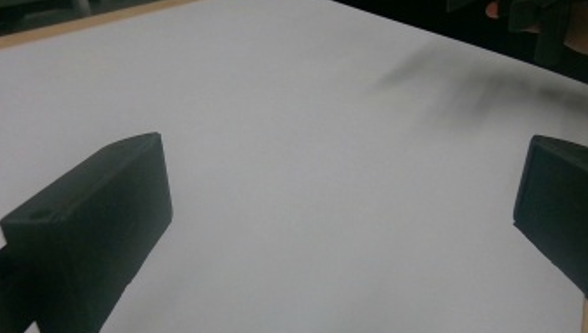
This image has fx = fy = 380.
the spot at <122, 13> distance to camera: 48cm
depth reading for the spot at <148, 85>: 35cm
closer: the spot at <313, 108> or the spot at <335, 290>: the spot at <335, 290>
